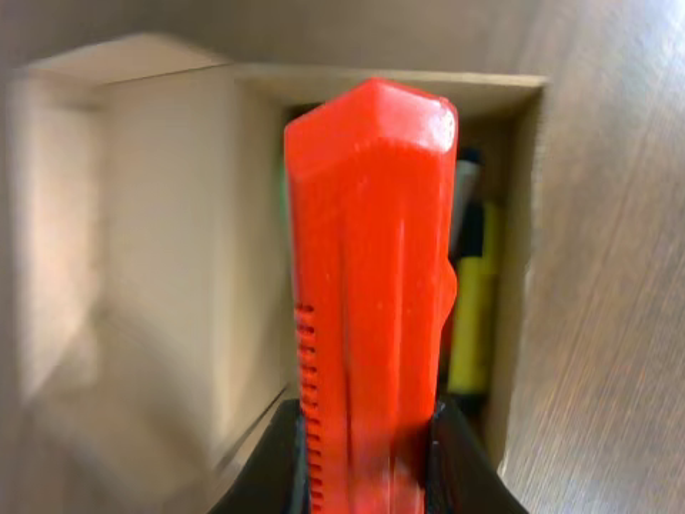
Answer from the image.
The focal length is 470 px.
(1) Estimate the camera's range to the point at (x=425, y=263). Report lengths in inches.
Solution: About 2.8 in
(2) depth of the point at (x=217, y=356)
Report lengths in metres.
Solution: About 0.224 m
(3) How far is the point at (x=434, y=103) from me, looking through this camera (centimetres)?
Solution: About 6.6 cm
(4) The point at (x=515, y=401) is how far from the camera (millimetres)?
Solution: About 297 mm
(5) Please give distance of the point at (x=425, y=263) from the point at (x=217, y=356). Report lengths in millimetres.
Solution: About 175 mm
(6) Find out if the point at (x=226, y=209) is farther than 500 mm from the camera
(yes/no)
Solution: No
